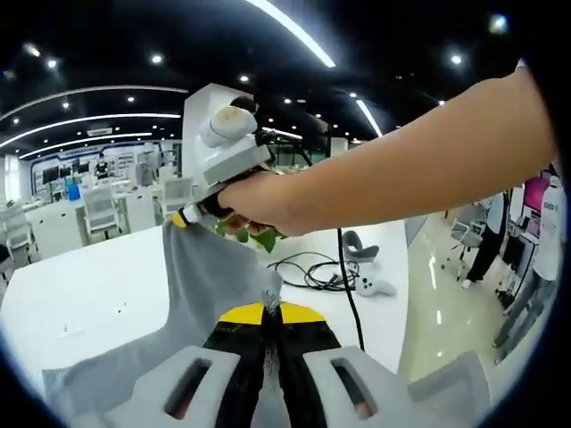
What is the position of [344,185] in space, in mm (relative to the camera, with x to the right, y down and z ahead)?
(46, -23, 125)

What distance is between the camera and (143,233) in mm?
827

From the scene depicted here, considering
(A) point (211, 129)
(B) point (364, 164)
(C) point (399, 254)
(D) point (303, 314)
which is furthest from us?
(C) point (399, 254)

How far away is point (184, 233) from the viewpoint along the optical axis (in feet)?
0.83

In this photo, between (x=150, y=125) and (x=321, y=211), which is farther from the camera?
(x=150, y=125)

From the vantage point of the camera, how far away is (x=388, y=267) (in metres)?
0.62

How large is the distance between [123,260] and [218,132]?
716mm

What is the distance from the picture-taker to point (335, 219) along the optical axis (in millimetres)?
144

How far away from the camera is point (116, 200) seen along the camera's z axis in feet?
5.95

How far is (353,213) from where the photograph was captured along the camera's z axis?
0.434 feet

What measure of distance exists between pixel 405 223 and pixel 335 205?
1.40m

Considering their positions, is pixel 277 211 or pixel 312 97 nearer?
pixel 277 211

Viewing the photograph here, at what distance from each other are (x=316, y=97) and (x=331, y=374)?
4508 mm

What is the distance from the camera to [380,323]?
1.211 ft

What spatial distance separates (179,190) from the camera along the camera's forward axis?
98.22 inches

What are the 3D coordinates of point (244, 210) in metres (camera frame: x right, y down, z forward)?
(-0.034, -0.006, 0.184)

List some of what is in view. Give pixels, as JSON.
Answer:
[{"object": "grey towel", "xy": [210, 285]}]

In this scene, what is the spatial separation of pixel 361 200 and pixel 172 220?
0.847 feet
